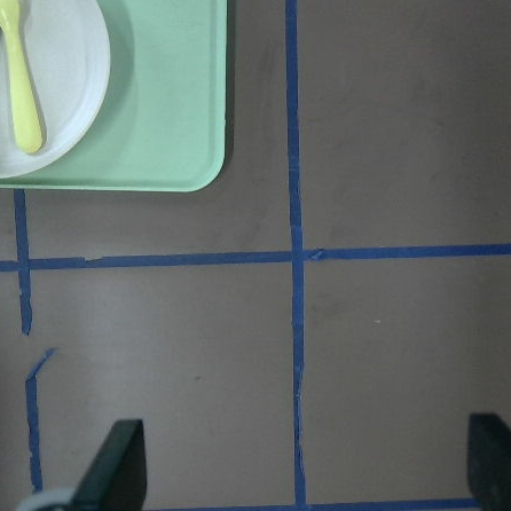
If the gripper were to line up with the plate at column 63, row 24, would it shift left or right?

Left.

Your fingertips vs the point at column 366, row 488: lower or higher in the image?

Higher.

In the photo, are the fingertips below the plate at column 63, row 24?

Yes.

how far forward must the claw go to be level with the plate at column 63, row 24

About 31.5 cm.

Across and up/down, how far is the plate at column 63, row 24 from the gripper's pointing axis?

Left by 18.6 cm; up by 20.8 cm.

